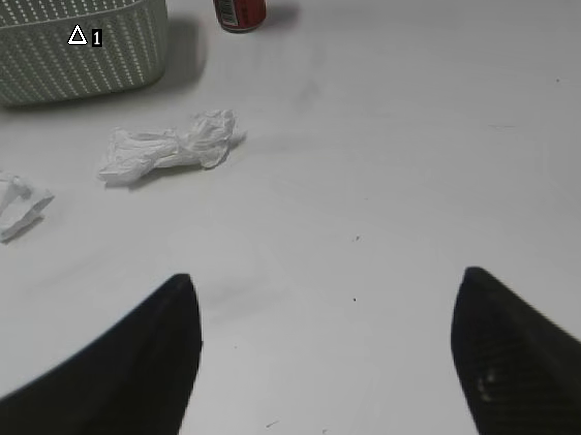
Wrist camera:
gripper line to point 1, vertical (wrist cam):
27 millimeters up.
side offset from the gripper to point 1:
203 millimeters left.
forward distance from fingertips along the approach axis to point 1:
354 millimeters.
